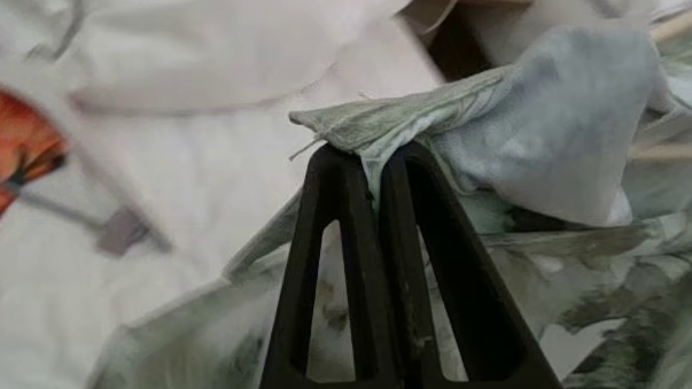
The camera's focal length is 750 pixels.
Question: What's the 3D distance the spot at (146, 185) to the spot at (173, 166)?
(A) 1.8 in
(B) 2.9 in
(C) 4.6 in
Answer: (A) 1.8 in

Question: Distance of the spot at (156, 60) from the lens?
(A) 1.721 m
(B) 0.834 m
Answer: (B) 0.834 m

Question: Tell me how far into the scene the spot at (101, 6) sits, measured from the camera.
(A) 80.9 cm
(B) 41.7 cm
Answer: (A) 80.9 cm

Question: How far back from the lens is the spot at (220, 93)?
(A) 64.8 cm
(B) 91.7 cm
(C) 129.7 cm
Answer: (B) 91.7 cm

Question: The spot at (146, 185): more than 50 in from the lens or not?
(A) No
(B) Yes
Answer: (A) No

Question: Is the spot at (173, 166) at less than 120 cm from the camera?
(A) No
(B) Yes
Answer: (B) Yes

